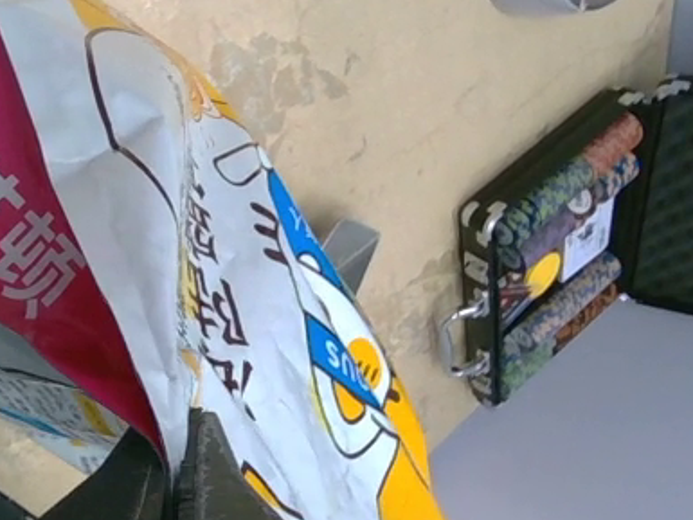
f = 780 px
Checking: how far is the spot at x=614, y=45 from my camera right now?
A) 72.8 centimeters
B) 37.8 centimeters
A)

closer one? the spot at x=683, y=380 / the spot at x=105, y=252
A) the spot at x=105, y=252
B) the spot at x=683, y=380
A)

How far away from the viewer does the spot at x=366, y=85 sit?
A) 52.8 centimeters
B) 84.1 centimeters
A)

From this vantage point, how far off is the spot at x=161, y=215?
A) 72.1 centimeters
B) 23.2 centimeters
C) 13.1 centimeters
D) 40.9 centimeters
C)

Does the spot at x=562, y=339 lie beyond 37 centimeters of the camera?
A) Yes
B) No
A)

